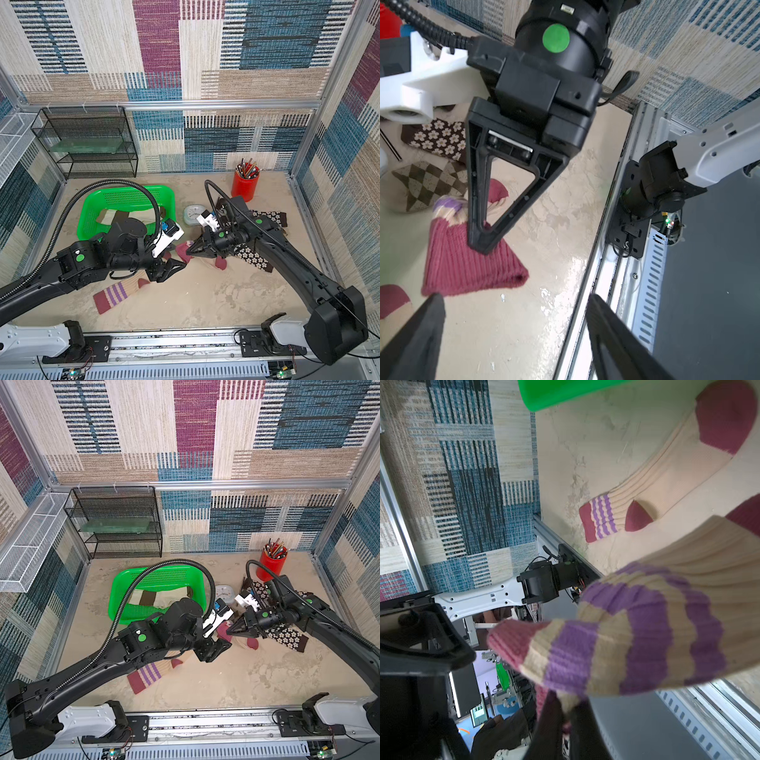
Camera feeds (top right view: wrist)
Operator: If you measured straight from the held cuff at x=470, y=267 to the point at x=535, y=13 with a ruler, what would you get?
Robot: 14.3 cm
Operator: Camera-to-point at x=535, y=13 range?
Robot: 11.8 cm
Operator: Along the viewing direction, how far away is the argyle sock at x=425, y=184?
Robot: 31.7 cm
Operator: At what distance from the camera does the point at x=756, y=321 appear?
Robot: 46.3 cm
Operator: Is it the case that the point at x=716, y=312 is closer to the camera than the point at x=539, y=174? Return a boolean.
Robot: false
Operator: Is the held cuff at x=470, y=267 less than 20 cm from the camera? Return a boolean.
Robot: true
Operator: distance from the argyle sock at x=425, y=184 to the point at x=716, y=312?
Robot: 54.8 cm
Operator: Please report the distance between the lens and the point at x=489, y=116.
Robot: 11.1 cm
